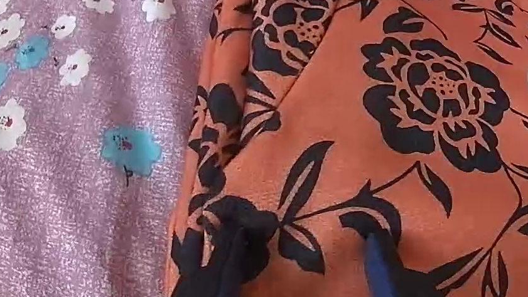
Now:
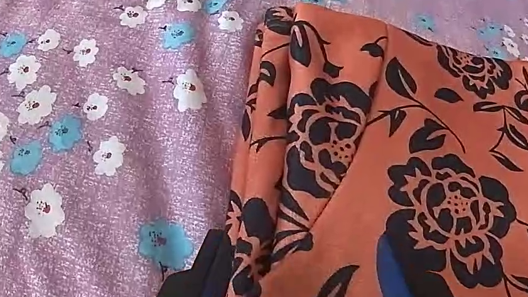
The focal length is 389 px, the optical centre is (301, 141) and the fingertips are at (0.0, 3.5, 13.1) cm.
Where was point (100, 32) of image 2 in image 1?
out of view
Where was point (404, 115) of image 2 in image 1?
[376, 2]
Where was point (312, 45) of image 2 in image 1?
out of view
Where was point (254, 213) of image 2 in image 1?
[220, 100]
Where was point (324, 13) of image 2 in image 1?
out of view
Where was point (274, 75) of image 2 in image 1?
out of view
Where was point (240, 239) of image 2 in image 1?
[206, 127]
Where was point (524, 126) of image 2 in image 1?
[508, 27]
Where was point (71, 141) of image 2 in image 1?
[38, 59]
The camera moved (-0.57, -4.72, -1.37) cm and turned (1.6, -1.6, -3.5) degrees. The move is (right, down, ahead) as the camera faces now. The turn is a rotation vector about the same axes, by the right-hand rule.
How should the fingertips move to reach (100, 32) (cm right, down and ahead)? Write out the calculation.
Same point in image 1: out of view, so can't triangulate
Depth ≈ 22.1 cm
Right of the camera ≈ -13.1 cm
Down from the camera ≈ -7.1 cm
From the fingertips = (right, down, depth) - fingertips = (-13.1, -7.1, 22.1) - (0.0, 3.5, 13.1) = (-13.1, -10.6, 9.0) cm
If I closed now, would that point be between the fingertips? no
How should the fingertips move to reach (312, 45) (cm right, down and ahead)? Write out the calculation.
Same point in image 1: out of view, so can't triangulate
Depth ≈ 23.1 cm
Right of the camera = (x - centre x) * depth / focal length = (312 - 301) * 23.1 / 389 = 0.7 cm
Down from the camera = (y - centre y) * depth / focal length = (45 - 141) * 23.1 / 389 = -5.7 cm
From the fingertips = (right, down, depth) - fingertips = (0.7, -5.7, 23.1) - (0.0, 3.5, 13.1) = (0.7, -9.2, 10.0) cm
If I closed now, would that point be between the fingertips? no
